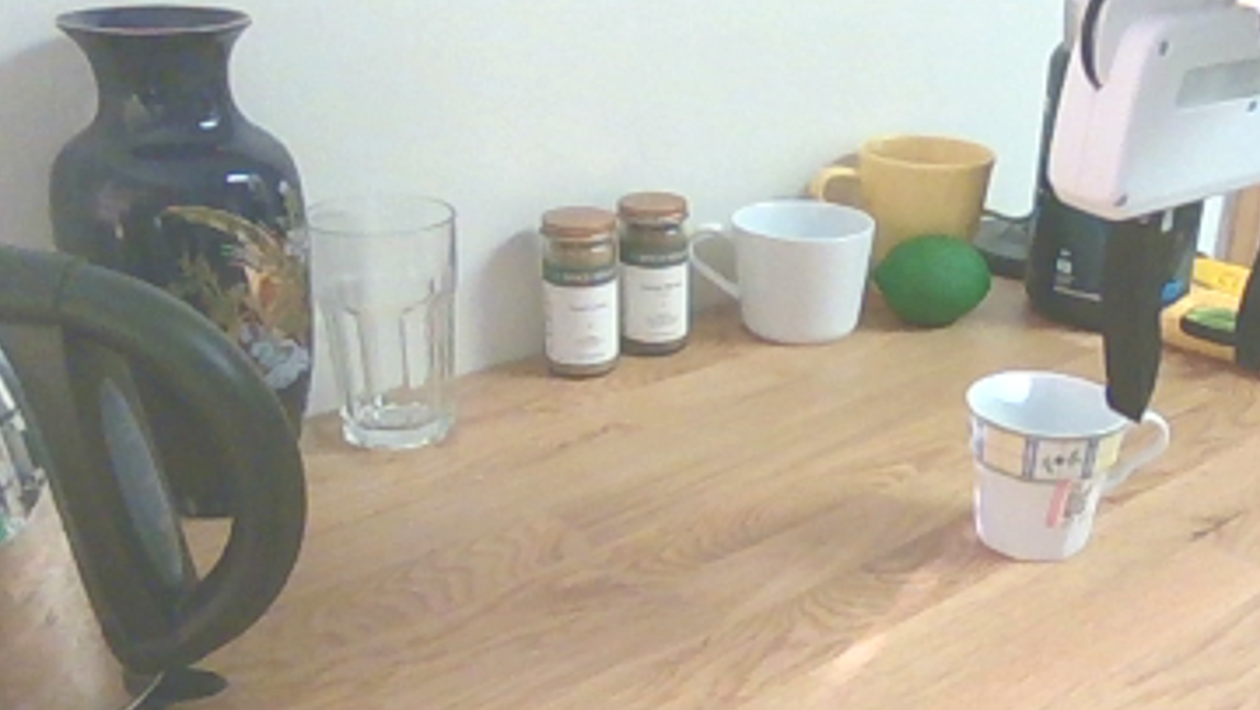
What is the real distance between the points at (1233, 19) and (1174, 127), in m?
0.045
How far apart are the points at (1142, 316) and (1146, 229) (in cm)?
4.1
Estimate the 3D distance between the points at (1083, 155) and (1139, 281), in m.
0.072
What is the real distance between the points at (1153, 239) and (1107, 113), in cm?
6.7
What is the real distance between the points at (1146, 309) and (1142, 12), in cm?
12.6
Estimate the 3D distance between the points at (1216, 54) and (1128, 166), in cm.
5.8
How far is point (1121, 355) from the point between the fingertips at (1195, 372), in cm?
5.4
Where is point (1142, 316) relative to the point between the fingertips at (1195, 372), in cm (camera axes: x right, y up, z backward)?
-3.8, 2.1, 5.5
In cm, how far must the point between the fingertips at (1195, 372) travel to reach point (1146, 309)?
7.3
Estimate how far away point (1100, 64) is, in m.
0.493
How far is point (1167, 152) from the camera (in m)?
0.512
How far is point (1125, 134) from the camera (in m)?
0.494
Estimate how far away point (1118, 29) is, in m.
0.488
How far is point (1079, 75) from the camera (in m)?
0.502
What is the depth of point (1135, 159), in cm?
50.2
